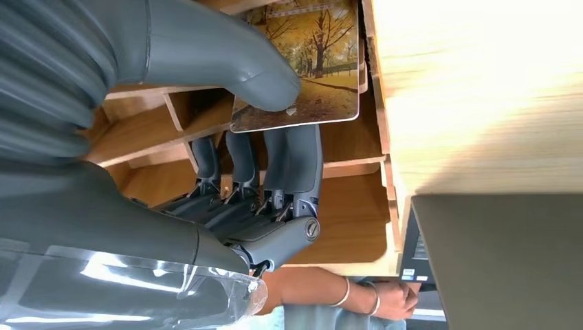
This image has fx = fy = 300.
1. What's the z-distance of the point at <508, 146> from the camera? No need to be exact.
roughly 26 centimeters
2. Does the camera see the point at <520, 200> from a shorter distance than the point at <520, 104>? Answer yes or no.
no
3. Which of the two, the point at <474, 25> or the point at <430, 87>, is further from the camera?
the point at <430, 87>
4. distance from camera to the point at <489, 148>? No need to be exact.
roughly 27 centimeters
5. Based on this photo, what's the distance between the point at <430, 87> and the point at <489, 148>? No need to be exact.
roughly 9 centimeters
